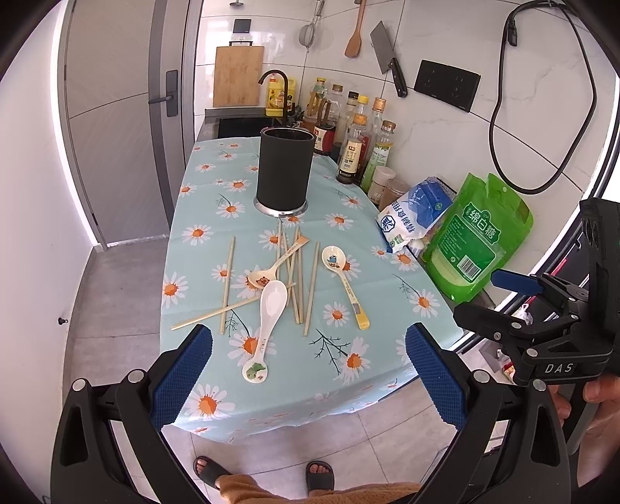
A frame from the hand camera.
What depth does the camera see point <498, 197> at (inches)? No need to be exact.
12 inches
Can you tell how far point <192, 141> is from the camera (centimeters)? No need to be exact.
117 centimeters
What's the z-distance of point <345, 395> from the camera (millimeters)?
288 millimeters
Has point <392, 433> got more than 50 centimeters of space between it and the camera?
yes
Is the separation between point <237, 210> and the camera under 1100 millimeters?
yes
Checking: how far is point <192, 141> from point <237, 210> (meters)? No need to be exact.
1.06 meters
